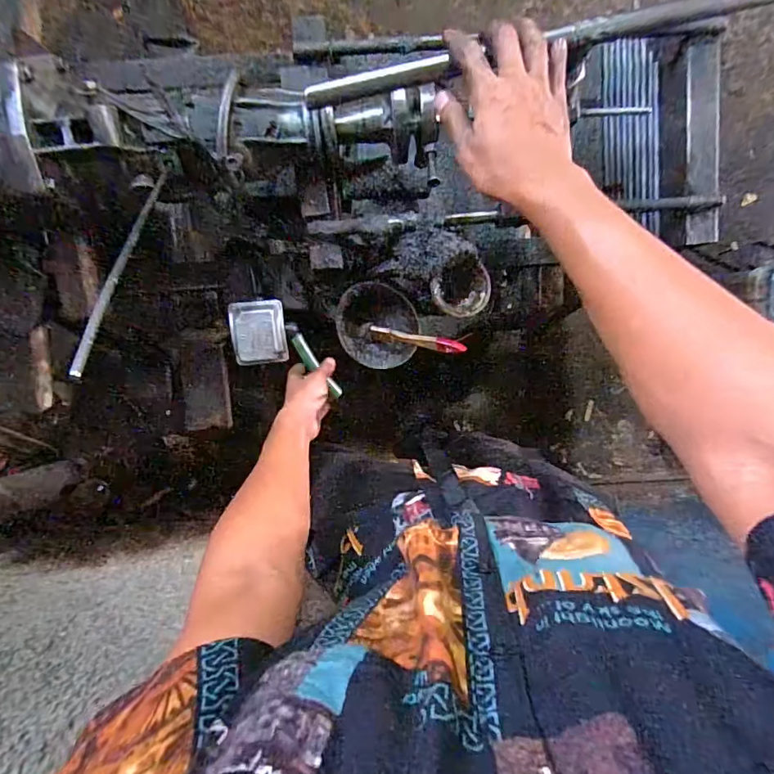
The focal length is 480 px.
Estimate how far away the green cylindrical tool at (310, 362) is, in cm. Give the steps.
Edge pixels: (285, 324), (338, 399)
Physical size across the line of sight ≈ 13.1 cm
Size in pixels = sqrt((338 - 285)^2 + (399 - 324)^2) = 92 px
Distance = focal length * physical size / size in pixels = 480 * 13.1 / 92 = 68.3 cm
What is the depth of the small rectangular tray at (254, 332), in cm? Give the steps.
Edge pixels: (255, 300), (261, 364)
Physical size across the line of sight ≈ 8.9 cm
Size in pixels = sqrt((261 - 255)^2 + (364 - 300)^2) = 64 px
Distance = focal length * physical size / size in pixels = 480 * 8.9 / 64 = 66.8 cm
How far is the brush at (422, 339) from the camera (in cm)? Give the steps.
Edge pixels: (367, 332), (467, 349)
Physical size across the line of sight ≈ 14.3 cm
Size in pixels = sqrt((467 - 367)^2 + (349 - 332)^2) = 101 px
Distance = focal length * physical size / size in pixels = 480 * 14.3 / 101 = 68.0 cm
